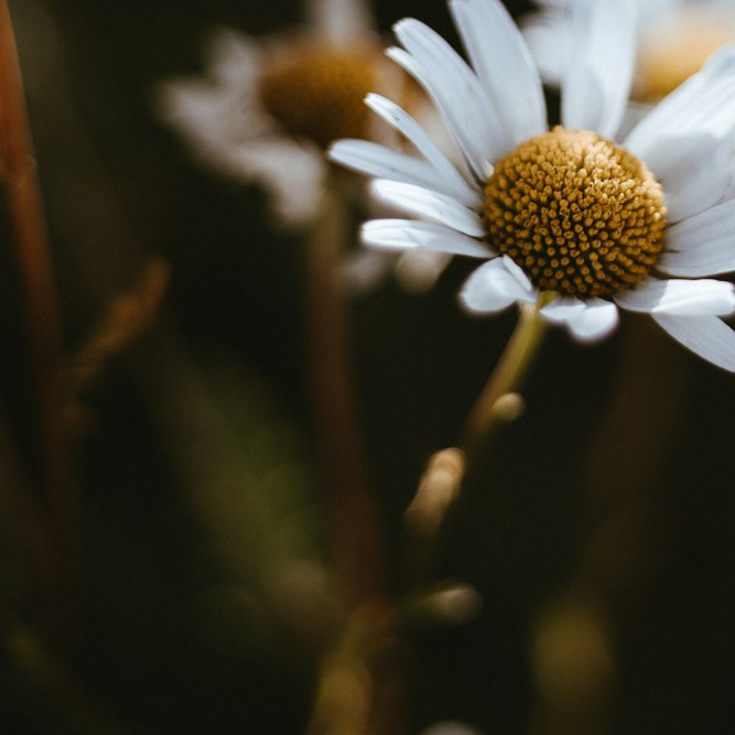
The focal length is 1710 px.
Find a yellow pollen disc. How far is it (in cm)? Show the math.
Location: (576, 213)
Opposite edges: (494, 174), (658, 253)
Size in the image = √((658 − 494)² + (253 − 174)²) = 182 px
True size ≈ 1.4 cm
Distance = focal length × true size ÷ size in the image = 1710 × 1.4 ÷ 182 = 13.2 cm
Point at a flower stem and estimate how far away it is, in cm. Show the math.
Location: (341, 413)
Opposite edges: (326, 188), (358, 602)
Size in the image = √((358 − 326)² + (602 − 188)²) = 415 px
True size ≈ 4.0 cm
Distance = focal length × true size ÷ size in the image = 1710 × 4.0 ÷ 415 = 16.5 cm
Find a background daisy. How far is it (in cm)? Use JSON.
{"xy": [727, 6], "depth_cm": 19.3}
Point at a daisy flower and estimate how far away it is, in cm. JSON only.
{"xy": [582, 177], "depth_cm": 13.4}
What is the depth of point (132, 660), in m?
0.19
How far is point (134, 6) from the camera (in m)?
0.21
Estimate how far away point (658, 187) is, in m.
0.14
